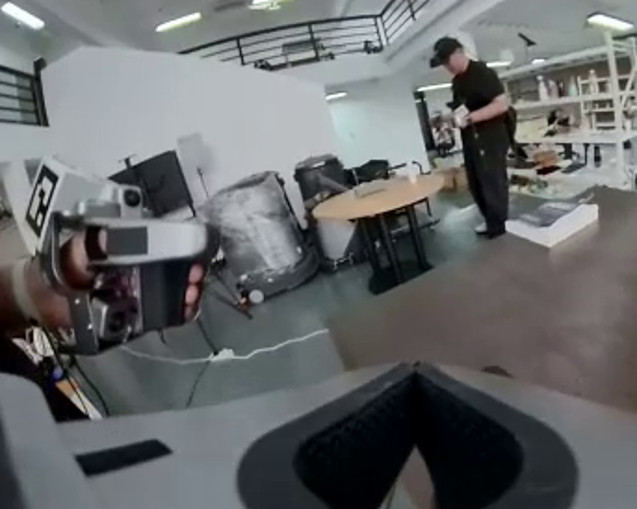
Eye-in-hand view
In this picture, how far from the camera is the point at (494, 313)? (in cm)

~47.8 cm

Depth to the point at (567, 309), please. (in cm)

~38.7 cm

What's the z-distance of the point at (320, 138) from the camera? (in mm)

~3876 mm

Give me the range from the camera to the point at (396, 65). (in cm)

~439.8 cm

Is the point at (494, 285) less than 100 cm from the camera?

Yes

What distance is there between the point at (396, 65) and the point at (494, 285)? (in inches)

~209.2 in

